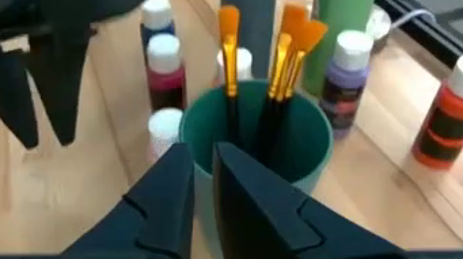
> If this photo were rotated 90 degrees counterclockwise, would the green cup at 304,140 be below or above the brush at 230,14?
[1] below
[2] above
2
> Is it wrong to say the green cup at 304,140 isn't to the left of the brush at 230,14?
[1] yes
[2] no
2
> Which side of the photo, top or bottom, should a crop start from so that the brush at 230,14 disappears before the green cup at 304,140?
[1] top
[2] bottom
1
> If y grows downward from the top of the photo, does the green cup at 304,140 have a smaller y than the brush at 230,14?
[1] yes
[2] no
2
